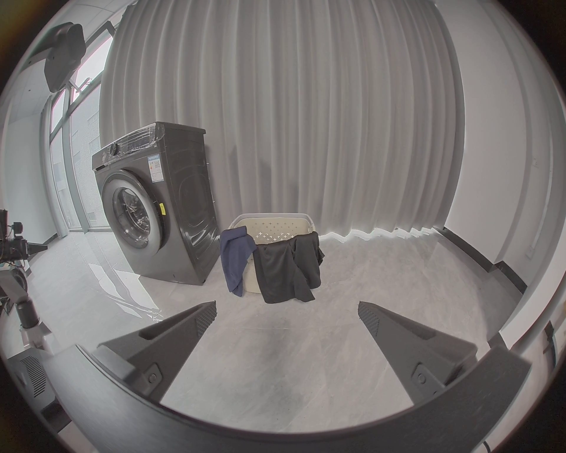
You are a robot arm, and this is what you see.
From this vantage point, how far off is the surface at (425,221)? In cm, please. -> 118.6
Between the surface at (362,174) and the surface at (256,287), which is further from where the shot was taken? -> surface at (362,174)
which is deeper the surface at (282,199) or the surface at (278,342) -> surface at (282,199)
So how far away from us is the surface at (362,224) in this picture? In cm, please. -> 122.5
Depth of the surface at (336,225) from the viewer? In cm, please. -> 121.7
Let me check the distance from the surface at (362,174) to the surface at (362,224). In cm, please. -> 43.7
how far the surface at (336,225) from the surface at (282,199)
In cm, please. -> 48.1
